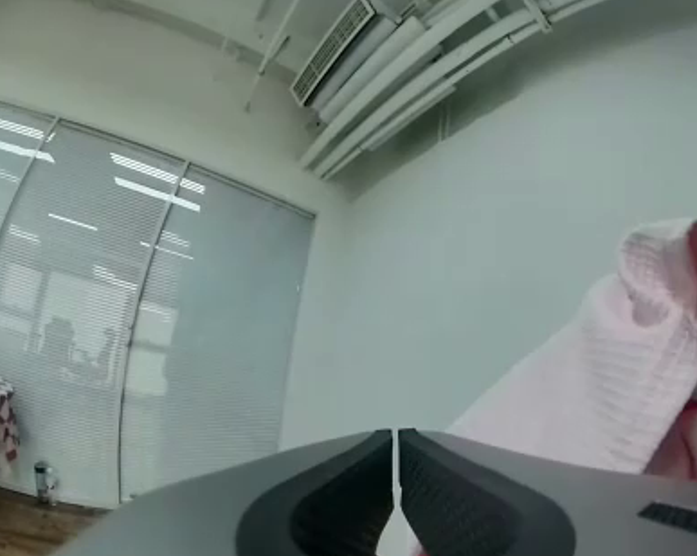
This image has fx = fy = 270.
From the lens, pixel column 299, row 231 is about 7.4 ft away.
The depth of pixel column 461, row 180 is 4.6 ft.
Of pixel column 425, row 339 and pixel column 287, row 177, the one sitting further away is pixel column 287, row 177.
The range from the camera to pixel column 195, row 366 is 5.5 ft.
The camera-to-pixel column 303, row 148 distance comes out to 7.8 ft.
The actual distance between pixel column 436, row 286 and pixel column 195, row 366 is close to 5.3 ft.
